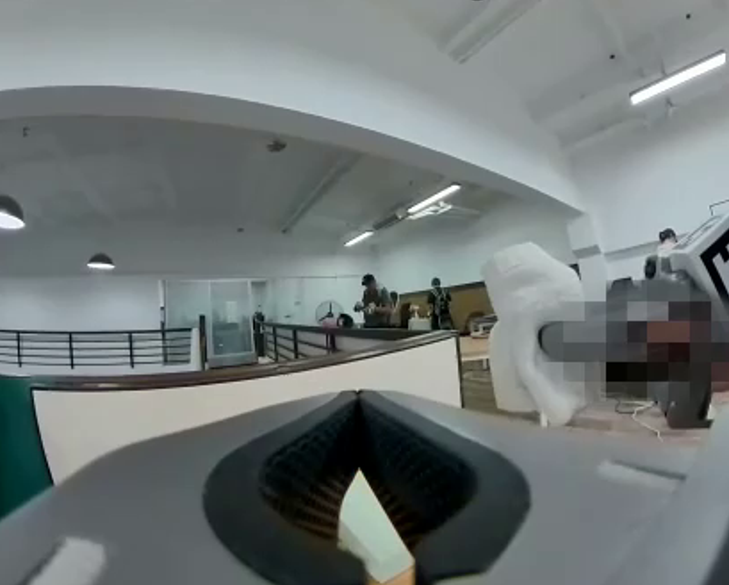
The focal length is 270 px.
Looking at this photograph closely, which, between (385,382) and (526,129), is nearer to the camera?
(385,382)

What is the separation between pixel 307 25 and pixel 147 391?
7.054 feet

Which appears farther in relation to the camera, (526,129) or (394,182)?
(394,182)

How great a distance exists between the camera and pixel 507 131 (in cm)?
232.2

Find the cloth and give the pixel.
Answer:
(533, 329)

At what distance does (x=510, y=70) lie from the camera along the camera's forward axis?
2.281 metres

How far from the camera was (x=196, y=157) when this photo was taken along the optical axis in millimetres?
3311

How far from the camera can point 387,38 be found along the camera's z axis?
5.257 feet

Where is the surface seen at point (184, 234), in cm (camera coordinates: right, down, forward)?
(-427.2, -129.5, 557.7)

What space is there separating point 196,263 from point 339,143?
566.6 centimetres

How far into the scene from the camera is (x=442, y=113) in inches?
70.60

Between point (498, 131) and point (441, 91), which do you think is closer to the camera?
point (441, 91)

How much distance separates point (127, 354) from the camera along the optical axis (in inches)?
221.13

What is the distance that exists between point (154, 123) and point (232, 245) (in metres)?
3.848

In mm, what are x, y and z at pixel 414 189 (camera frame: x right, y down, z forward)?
(1030, -2098, 5201)

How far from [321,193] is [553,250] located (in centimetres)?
453.4

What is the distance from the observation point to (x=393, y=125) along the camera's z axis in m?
1.489

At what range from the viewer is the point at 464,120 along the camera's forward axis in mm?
1930
